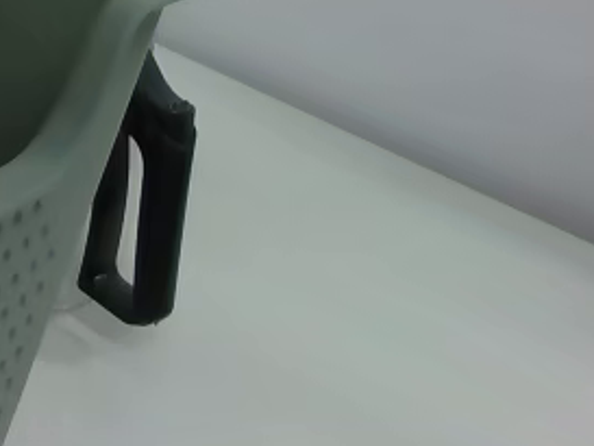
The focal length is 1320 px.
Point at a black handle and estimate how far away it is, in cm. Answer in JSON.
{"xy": [159, 120], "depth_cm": 50.2}
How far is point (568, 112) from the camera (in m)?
0.883
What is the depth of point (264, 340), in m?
0.597
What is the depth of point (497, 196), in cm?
91.4
